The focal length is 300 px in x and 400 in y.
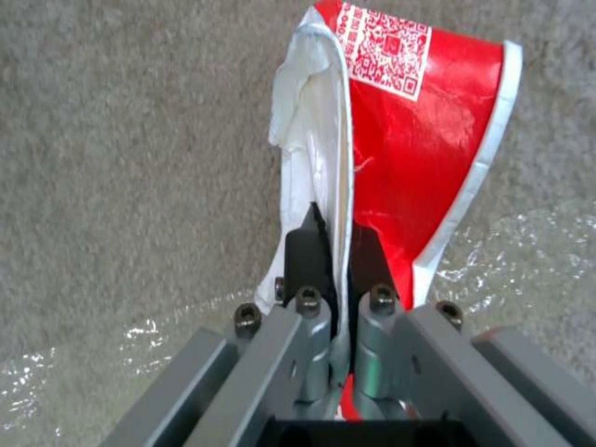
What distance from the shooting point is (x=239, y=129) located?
0.463ft

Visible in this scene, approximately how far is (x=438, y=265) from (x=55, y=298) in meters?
0.202

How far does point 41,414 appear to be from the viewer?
0.176 meters

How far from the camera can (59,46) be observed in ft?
0.465

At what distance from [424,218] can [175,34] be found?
12.6cm

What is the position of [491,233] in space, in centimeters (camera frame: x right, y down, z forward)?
(8.9, 0.3, 14.0)

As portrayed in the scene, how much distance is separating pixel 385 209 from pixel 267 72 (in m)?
0.069

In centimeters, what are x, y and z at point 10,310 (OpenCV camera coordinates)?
(-16.0, 3.5, 16.7)

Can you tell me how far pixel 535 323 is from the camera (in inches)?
5.68

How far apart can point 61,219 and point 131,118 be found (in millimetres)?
57

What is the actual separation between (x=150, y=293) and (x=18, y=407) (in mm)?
103

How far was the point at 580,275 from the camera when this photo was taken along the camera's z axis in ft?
0.456

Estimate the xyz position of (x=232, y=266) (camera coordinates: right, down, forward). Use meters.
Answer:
(-0.034, 0.015, 0.152)

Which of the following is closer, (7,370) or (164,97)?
(164,97)

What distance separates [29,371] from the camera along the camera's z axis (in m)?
0.172

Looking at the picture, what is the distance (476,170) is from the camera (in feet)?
0.382

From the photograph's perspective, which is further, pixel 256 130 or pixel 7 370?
pixel 7 370

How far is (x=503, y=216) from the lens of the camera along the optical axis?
0.139 m

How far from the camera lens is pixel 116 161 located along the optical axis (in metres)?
0.148

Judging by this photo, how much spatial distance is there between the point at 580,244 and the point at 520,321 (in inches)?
1.42
